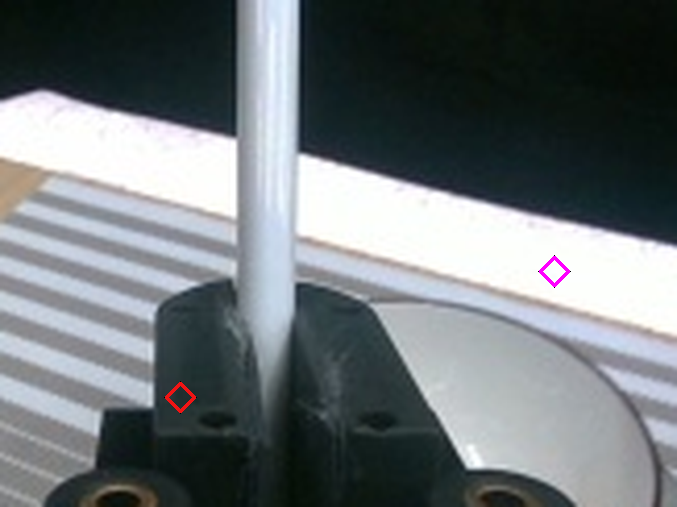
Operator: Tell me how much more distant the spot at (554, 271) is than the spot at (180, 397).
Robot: about 133.8 cm
